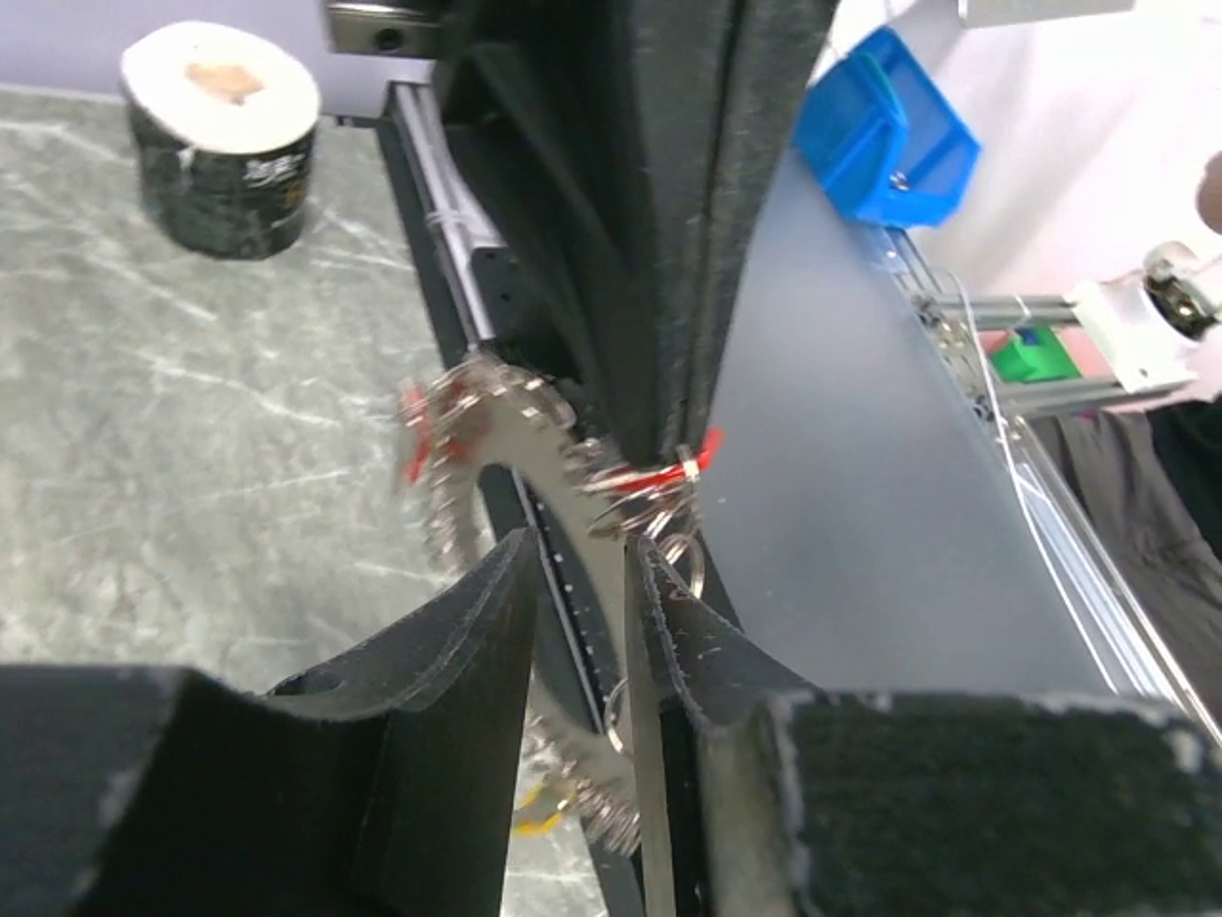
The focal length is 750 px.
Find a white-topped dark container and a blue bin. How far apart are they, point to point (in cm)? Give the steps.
White-topped dark container: at (222, 106), depth ≈ 41.9 cm
Blue bin: at (881, 138), depth ≈ 77.0 cm
Difference in the image plane ≈ 52.0 cm
Depth difference = 77.0 - 41.9 = 35.1 cm
Straight-line distance = √(difference in the image plane² + depth difference²) = √(52.0² + 35.1²) = 62.7 cm
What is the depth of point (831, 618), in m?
0.553
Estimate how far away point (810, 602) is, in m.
0.552
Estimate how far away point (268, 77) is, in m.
0.443
